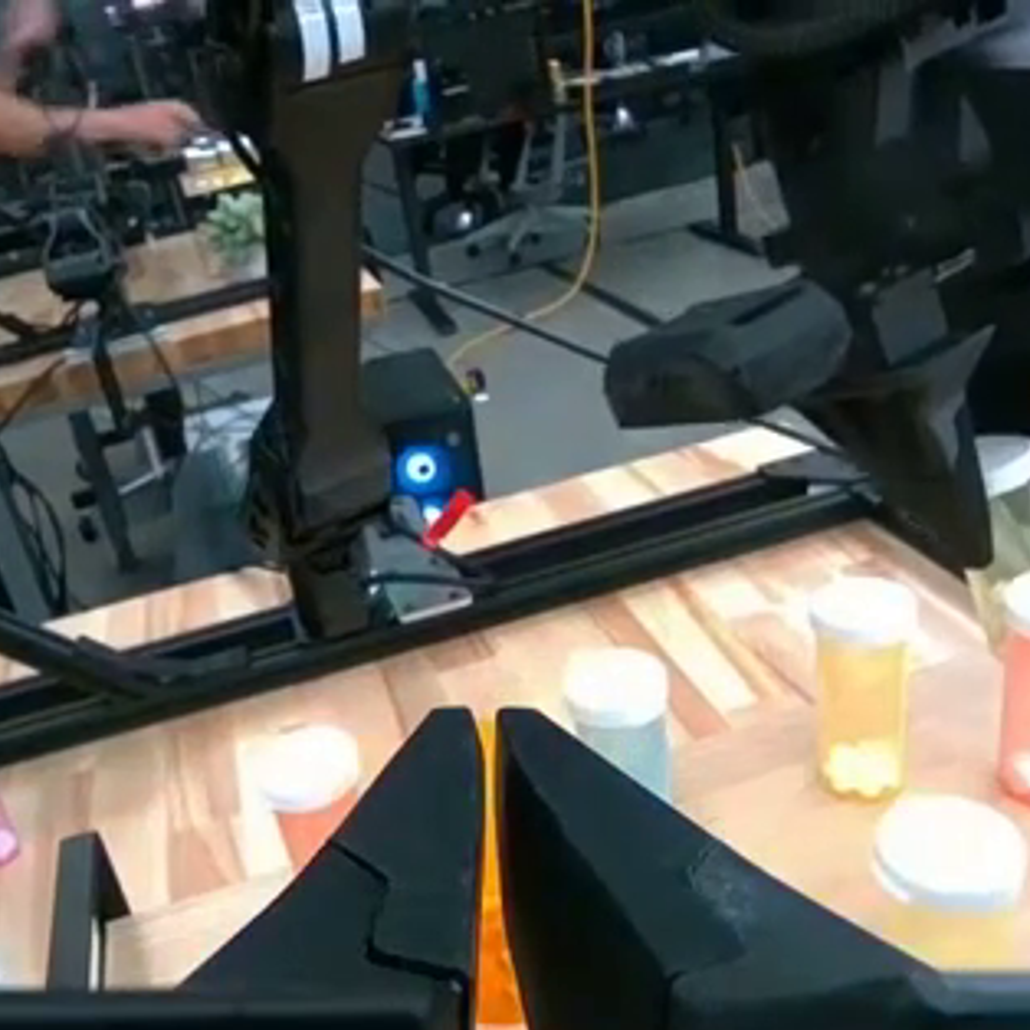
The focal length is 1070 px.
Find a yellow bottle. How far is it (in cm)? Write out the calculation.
Position in the image: (864, 608)
Edge pixels: (818, 688), (906, 688)
Apparent size = 906 − 818 = 88 px
Physical size ≈ 2.2 cm
Distance = focal length × physical size ÷ apparent size = 1070 × 2.2 ÷ 88 = 26.8 cm
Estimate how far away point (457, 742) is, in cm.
9.4
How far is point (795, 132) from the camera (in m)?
0.262
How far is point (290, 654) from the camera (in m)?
0.692
